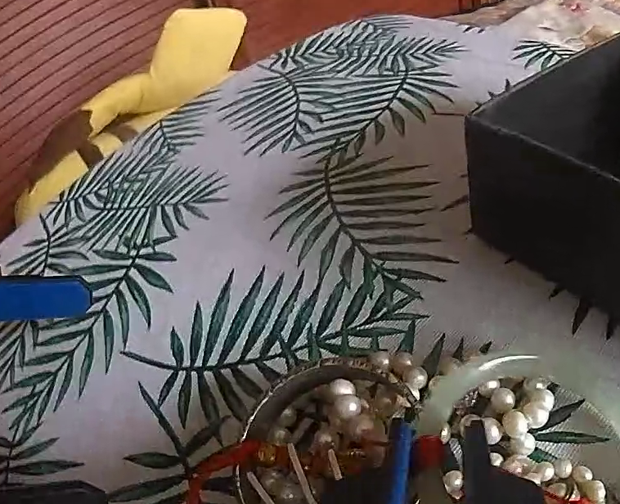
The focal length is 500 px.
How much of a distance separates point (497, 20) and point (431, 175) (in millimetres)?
953

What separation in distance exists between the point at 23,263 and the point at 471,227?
0.906 feet

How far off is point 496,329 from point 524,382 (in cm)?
2.9

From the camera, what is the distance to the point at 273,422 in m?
0.147

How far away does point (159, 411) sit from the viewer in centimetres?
18.0

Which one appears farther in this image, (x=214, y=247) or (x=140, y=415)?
(x=214, y=247)

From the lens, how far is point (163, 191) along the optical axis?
0.965 ft

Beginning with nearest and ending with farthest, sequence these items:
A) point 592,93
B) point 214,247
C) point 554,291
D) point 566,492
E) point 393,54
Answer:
point 566,492
point 554,291
point 592,93
point 214,247
point 393,54

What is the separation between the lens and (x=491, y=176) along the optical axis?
0.532ft

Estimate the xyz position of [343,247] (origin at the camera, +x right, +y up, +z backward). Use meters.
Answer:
(0.014, 0.002, -0.212)

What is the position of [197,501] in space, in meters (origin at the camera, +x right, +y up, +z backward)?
(-0.038, -0.074, -0.139)

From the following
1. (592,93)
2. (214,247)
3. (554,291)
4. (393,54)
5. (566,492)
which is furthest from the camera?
(393,54)

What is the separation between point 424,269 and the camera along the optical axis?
0.191 m

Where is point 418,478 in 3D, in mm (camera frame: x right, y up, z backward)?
(24, -53, -108)

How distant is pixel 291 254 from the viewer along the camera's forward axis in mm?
219

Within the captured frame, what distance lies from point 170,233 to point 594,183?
204mm

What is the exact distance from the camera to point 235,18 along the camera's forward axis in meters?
0.606

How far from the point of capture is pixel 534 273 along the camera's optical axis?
0.174 metres

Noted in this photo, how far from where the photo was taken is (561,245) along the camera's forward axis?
0.151m

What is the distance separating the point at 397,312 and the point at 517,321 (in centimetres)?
4.3

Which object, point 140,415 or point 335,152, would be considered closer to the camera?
point 140,415

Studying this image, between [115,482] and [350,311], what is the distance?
0.363 feet
